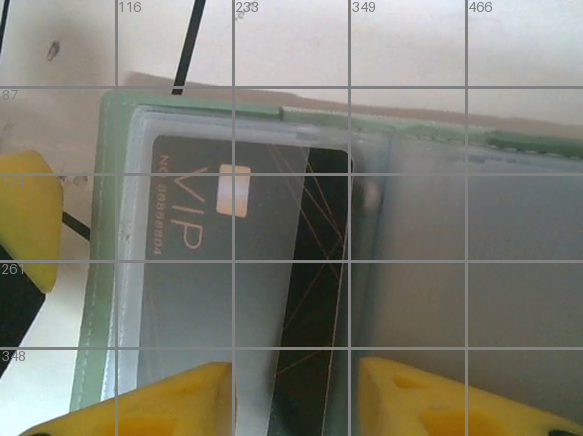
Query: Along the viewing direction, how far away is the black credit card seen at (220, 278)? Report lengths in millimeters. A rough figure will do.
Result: 112
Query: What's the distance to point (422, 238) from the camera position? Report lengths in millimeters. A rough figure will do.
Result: 91
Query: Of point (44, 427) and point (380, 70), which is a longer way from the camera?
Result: point (380, 70)
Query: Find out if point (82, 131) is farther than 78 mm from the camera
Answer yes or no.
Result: yes
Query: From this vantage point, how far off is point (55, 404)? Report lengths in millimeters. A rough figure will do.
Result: 163
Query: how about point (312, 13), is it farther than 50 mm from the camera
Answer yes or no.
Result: yes
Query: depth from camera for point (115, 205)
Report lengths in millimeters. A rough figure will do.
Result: 132
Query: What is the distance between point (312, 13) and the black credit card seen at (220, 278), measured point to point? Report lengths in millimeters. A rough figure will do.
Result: 64
